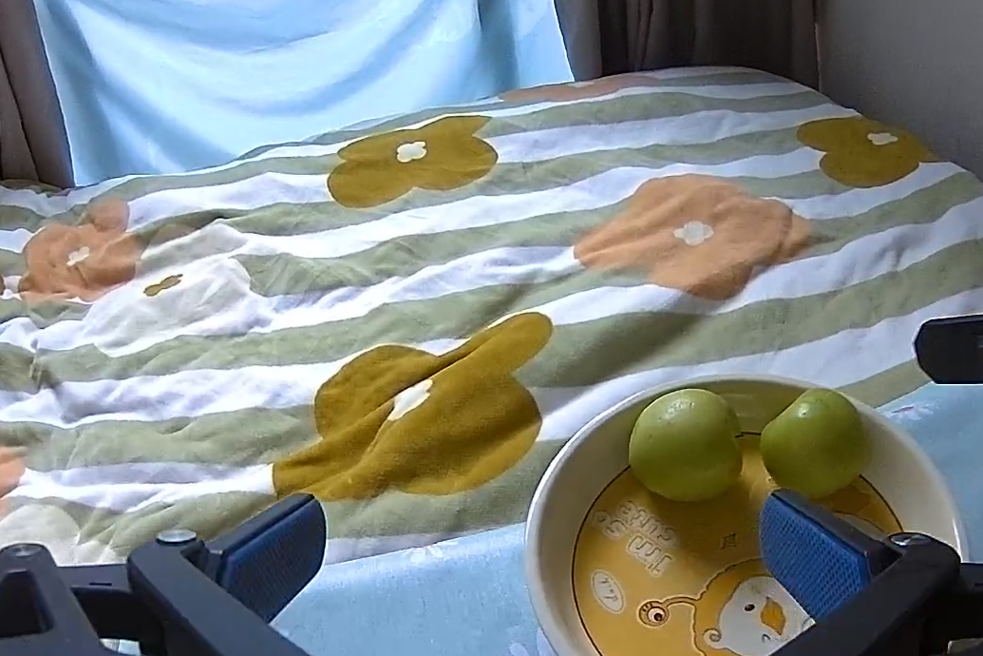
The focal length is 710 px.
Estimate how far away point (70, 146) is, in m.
1.281
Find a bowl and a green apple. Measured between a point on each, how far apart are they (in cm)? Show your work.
Bowl: pixel (650, 592), depth ~ 30.0 cm
Green apple: pixel (682, 451), depth ~ 31.3 cm
Gap in the image plane ~ 6.4 cm
Depth gap = 31.3 - 30.0 = 1.3 cm
Total distance = sqrt(gap in the image plane**2 + depth gap**2) = sqrt(6.4**2 + 1.3**2) = 6.5 cm
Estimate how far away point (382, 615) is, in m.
0.310
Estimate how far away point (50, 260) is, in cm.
96.0
